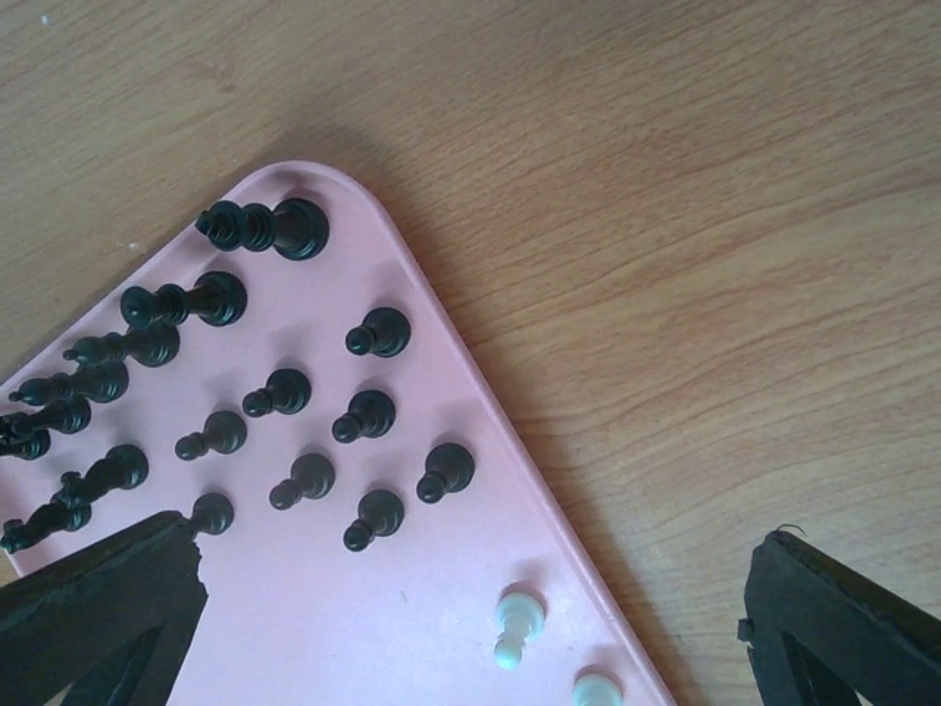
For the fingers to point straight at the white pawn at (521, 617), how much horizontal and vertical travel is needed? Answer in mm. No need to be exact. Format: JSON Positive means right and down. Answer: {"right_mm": 14, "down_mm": 82}
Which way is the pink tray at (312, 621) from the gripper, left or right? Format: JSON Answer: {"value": "left"}
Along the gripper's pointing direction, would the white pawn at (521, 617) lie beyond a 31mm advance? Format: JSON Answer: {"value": true}
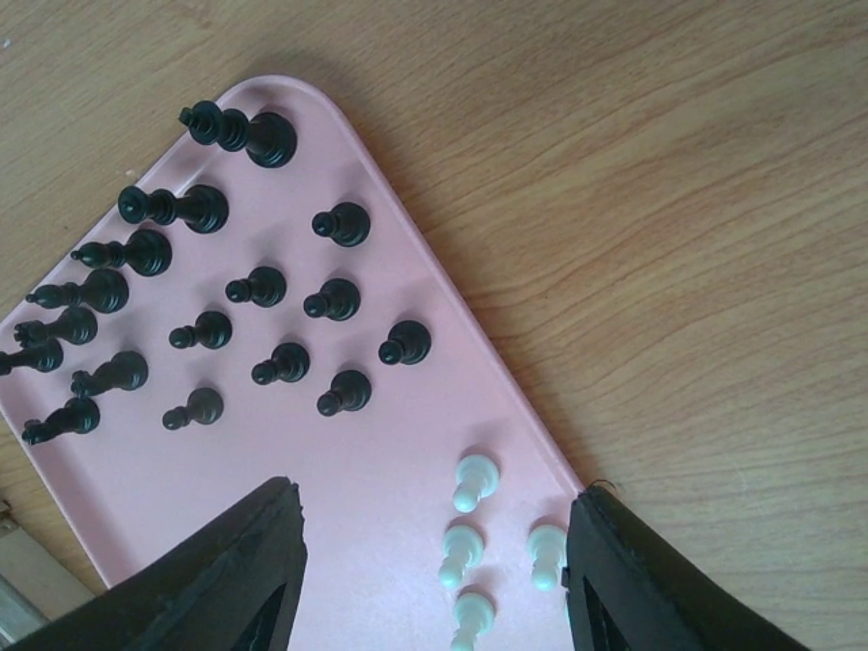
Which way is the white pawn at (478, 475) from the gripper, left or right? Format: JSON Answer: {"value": "right"}
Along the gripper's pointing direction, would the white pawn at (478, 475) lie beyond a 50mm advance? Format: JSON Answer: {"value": true}
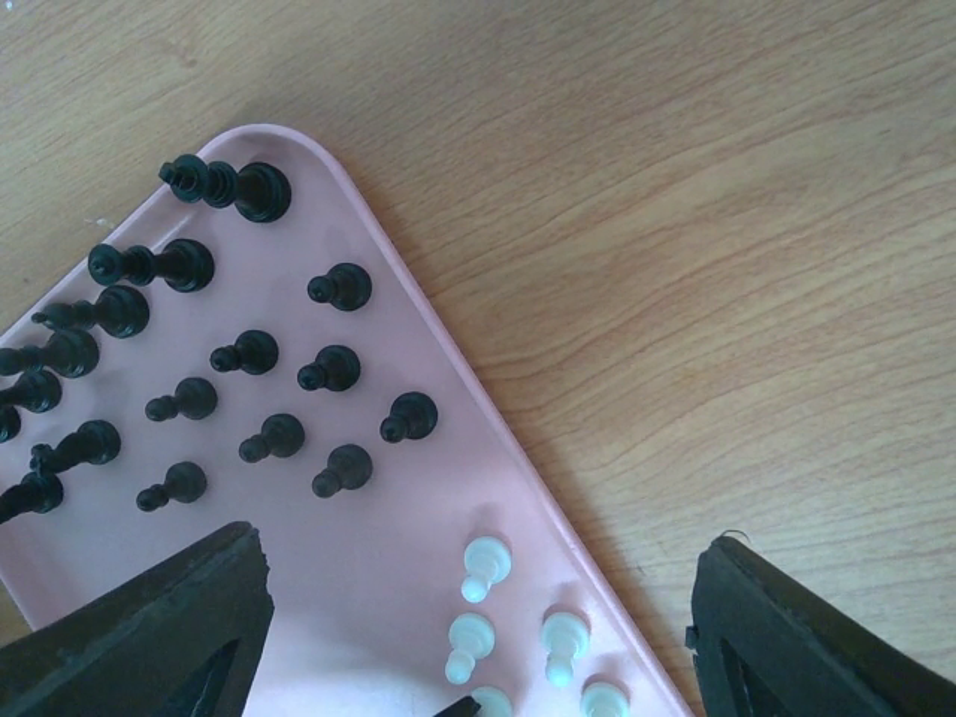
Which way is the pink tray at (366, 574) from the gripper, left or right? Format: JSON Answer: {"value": "left"}
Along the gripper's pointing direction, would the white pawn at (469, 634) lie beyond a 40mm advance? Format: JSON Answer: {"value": true}
